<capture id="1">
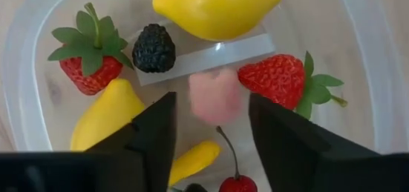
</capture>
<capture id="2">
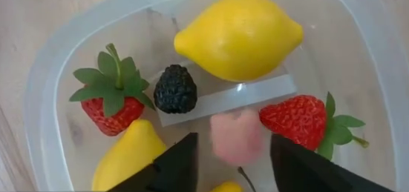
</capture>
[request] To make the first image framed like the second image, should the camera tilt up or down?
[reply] Up
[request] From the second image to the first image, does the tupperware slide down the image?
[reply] No
